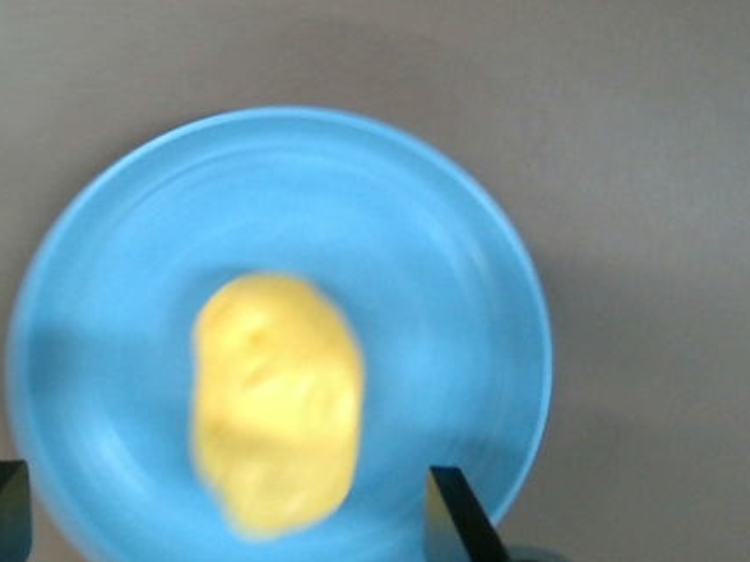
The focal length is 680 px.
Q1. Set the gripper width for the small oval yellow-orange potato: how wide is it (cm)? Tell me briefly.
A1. Maybe 5.8 centimeters.

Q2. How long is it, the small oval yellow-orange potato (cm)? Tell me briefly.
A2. Approximately 9.1 centimeters.

